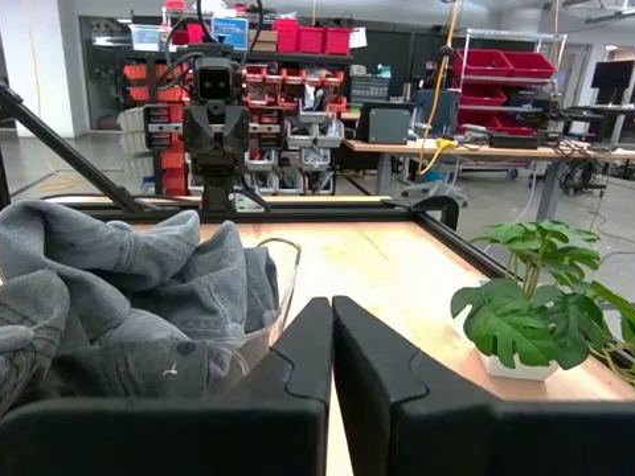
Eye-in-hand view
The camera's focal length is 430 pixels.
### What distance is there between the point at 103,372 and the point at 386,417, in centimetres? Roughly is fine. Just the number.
17

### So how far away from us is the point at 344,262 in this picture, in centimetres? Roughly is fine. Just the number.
61

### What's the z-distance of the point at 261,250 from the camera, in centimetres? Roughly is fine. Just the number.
35

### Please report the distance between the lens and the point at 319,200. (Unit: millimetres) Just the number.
890

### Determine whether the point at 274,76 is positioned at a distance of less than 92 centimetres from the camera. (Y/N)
N

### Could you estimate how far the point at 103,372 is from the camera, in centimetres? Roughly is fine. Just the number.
19

